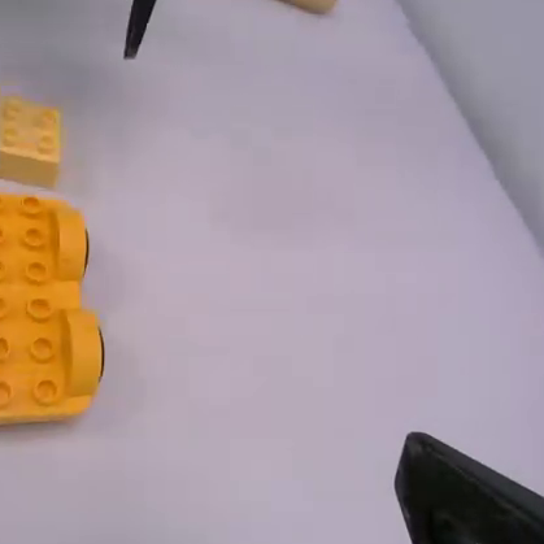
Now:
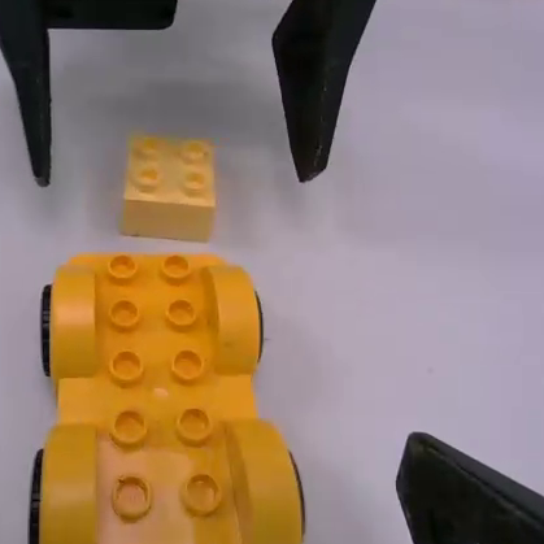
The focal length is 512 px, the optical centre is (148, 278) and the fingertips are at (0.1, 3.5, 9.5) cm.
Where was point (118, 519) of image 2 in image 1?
out of view
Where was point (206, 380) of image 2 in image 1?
[48, 283]
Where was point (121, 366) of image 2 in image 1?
out of view
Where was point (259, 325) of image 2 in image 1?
[86, 250]
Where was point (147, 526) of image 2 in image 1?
[6, 366]
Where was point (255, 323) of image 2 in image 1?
[83, 249]
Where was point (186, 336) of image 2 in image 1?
[36, 253]
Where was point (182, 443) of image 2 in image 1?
[31, 319]
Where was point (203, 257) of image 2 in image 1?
[50, 200]
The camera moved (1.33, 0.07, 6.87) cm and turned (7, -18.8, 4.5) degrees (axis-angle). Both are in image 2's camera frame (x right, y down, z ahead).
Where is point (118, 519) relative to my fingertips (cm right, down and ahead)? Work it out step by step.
In image 1: out of view, so can't triangulate
Depth: about 11.2 cm
Right of the camera = (x - centre x) * depth / focal length = (118 - 148) * 11.2 / 512 = -0.7 cm
Down from the camera = (y - centre y) * depth / focal length = (519 - 278) * 11.2 / 512 = 5.3 cm
From the fingertips = (right, down, depth) - fingertips = (-0.7, 5.3, 11.2) - (0.1, 3.5, 9.5) = (-0.8, 1.8, 1.7) cm
Would closing now pinch that exact spot? no
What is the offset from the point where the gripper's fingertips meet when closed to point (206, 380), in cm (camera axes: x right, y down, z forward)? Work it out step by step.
In image 1: (48, 283)
Lens distortion: small
With the camera's turn undone = (48, 283) rotated by (-7, 18.8, -4.5) degrees = (221, 347)
Disparity in y = 347 - 380 = -33 px
Pixels from centre = 347 - 278 = 69 px
Depth = (focal length * move down - pixels from centre * move ahead) / disparity = (512 * 0.07 - 69 * 6.87) / (-33) = (35.84 - 474.03) / (-33) = -438.19 / (-33) = 13.3 cm
Right of the camera = (x - centre x) * depth / focal length = (206 - 148) * 13.3 / 512 = 1.5 cm
Down from the camera = (y - centre y) * depth / focal length = (380 - 278) * 13.3 / 512 = 2.6 cm
From the fingertips = (right, down, depth) - fingertips = (1.5, 2.6, 13.3) - (0.1, 3.5, 9.5) = (1.4, -0.9, 3.8) cm
Would closing now pinch that exact spot? no
